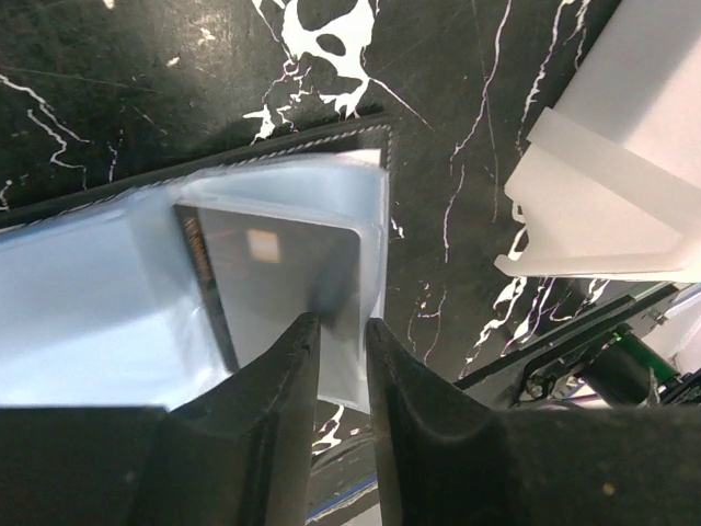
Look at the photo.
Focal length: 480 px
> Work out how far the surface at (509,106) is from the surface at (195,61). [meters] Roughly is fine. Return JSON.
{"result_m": 0.12}
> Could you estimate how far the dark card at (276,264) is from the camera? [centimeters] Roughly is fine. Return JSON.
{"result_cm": 14}
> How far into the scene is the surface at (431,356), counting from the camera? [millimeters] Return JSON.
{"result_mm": 285}
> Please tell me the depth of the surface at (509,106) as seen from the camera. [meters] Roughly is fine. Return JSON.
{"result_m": 0.18}
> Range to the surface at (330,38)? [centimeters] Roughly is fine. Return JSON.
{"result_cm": 13}
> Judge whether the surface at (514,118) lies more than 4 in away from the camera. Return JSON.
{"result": true}
